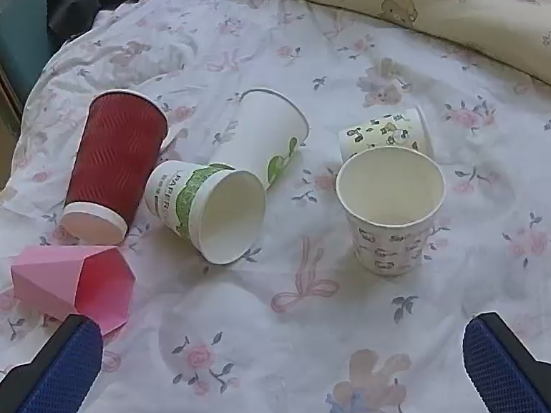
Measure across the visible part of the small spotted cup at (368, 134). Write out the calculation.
True size ≈ 7.0 cm
Endpoints: (338, 136), (426, 132)
Size in the image = √((426 − 338)² + (136 − 132)²) = 88 px
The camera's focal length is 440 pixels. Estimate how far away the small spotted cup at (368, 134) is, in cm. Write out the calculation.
Depth = focal length × true size ÷ size in the image = 440 × 7.0 ÷ 88 = 35.0 cm
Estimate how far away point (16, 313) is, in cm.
32.8
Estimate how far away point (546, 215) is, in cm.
30.2
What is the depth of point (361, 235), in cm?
28.0
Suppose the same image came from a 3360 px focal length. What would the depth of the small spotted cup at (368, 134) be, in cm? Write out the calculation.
Depth = focal length × true size ÷ size in the image = 3360 × 7.0 ÷ 88 = 267.3 cm
